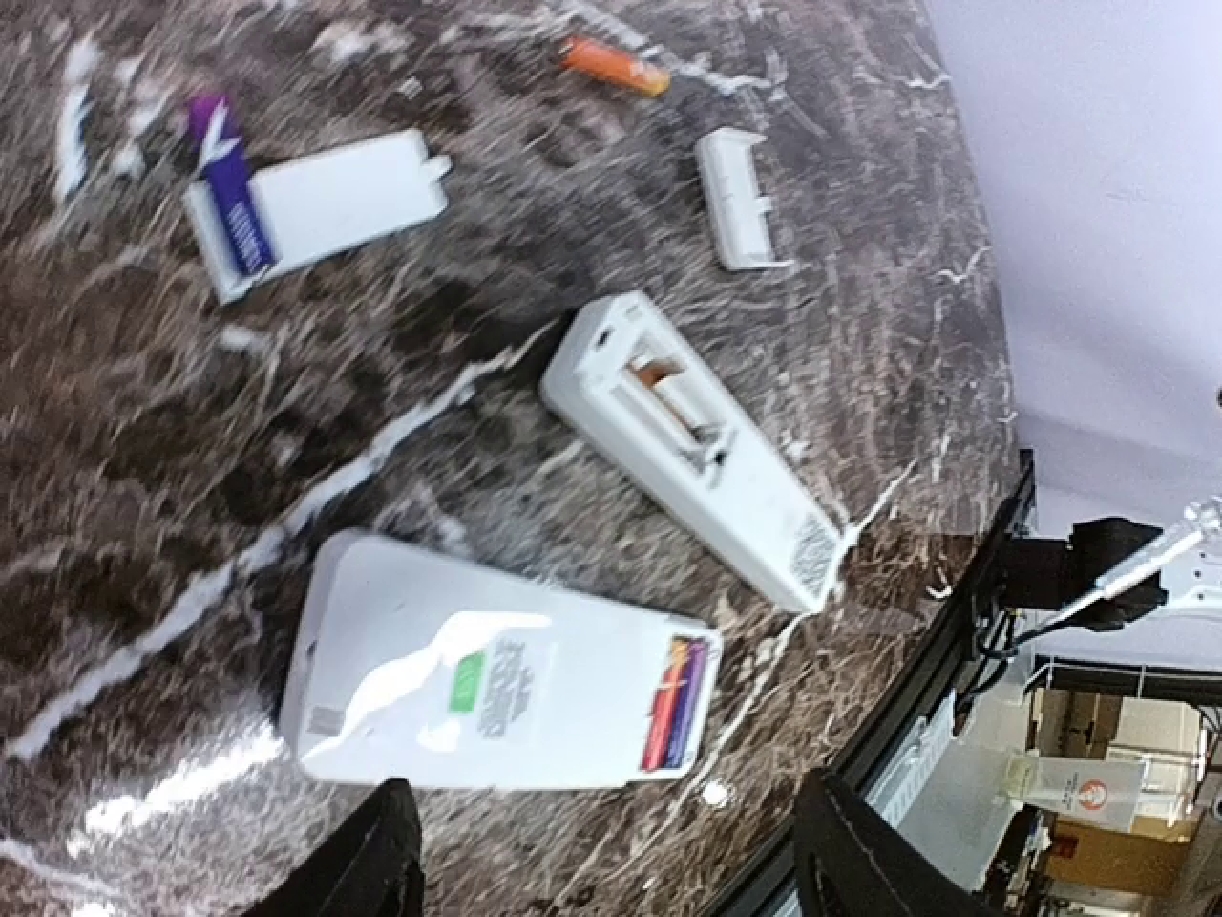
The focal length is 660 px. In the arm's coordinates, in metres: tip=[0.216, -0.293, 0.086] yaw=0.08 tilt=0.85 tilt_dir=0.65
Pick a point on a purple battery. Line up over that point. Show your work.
Purple battery: at (210, 113)
Where the gripper would land: (425, 707)
Offset right in the picture ≈ -0.049 m
Offset up in the picture ≈ 0.128 m
Picture right, in the arm's axes = (cos(yaw), sin(yaw)) = (cos(0.08), sin(0.08)) = (0.997, 0.080)
Picture up, in the arm's axes = (-sin(yaw), cos(yaw)) = (-0.080, 0.997)
Move = offset right * picture right + offset up * picture up = -0.049 * (0.997, 0.080) + 0.128 * (-0.080, 0.997) = (-0.059, 0.124) m
New position = tip + move = (0.216, -0.293) + (-0.059, 0.124) = (0.157, -0.169) m
Distance to move = sqrt((-0.059)^2 + 0.124^2) = 0.137 m
Already lined up (within 0.02 m)? 0.137 >= 0.02, so no
